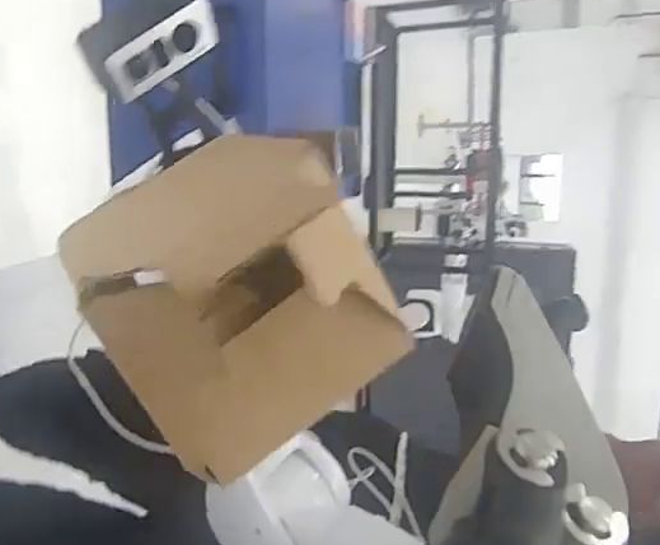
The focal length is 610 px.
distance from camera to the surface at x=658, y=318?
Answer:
approx. 278.5 in
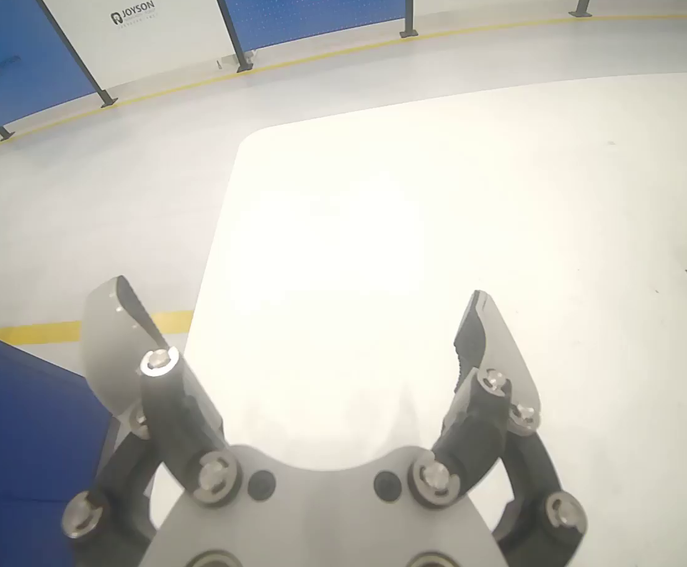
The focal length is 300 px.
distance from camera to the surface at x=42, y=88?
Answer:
approx. 101.6 in
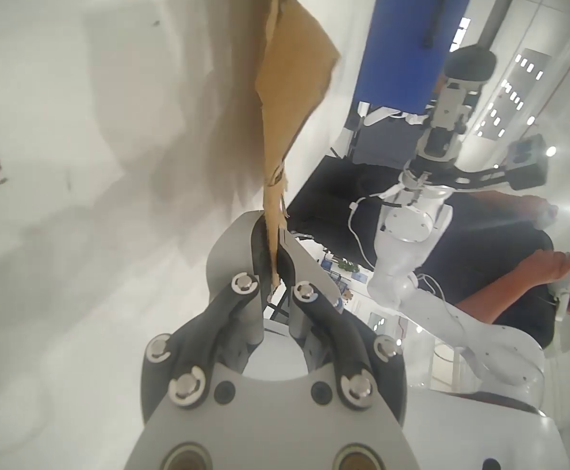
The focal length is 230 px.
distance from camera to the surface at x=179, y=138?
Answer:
approx. 4.7 in
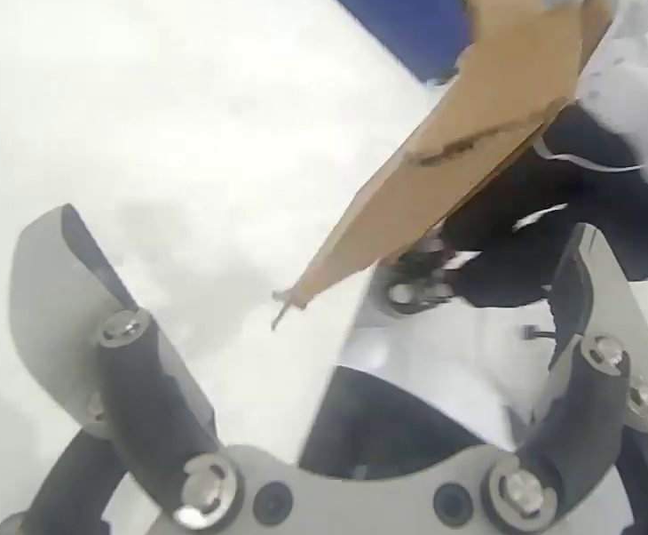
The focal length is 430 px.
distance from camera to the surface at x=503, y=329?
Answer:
approx. 64.7 in
